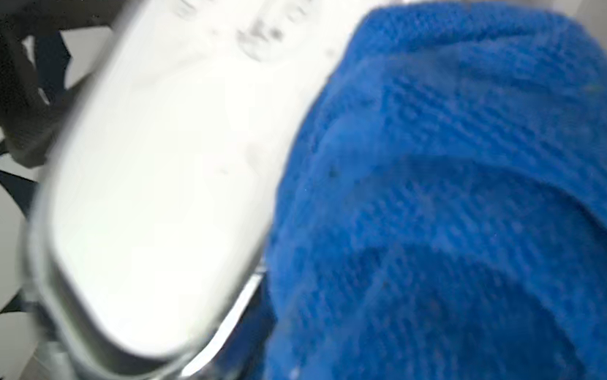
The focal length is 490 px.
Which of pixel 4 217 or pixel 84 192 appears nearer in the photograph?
pixel 84 192

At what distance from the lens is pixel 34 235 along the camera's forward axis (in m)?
0.155

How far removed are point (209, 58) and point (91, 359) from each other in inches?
2.64

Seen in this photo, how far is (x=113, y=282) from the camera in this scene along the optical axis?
13.0cm

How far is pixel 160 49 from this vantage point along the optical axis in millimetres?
145

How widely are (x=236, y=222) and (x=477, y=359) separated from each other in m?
0.067

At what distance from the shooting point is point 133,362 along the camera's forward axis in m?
0.122

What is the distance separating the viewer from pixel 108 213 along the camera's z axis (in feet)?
0.446

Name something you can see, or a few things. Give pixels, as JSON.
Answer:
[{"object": "bunched blue cloth", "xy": [480, 195]}]

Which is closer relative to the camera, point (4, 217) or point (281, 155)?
point (281, 155)

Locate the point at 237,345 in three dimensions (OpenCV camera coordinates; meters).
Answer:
(-0.011, 0.028, 0.112)

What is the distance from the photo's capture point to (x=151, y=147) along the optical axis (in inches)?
5.29

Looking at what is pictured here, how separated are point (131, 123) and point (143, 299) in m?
0.043

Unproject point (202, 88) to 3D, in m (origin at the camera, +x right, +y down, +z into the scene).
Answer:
(-0.023, -0.024, 0.130)

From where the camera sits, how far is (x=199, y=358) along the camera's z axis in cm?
11.3

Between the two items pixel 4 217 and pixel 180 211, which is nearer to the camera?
pixel 180 211

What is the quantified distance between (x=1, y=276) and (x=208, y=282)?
52.5 centimetres

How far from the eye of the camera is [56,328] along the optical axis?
0.453 ft
